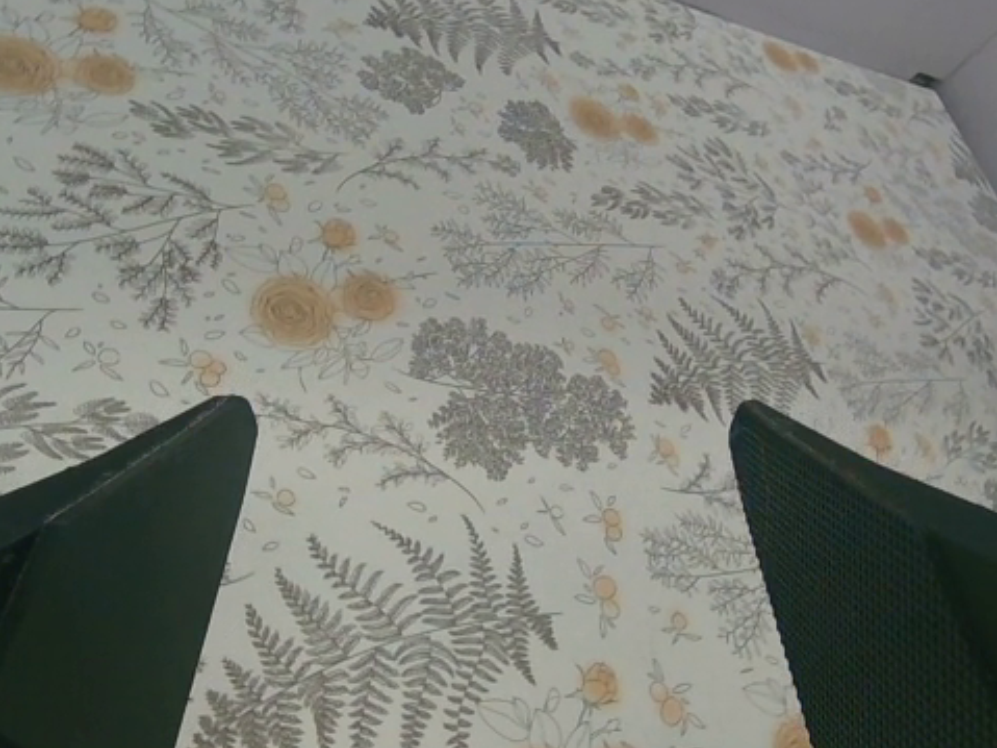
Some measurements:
I need to know whether the floral cloth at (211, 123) is less than 80 cm from the hand's fingertips. Yes or no?
Yes

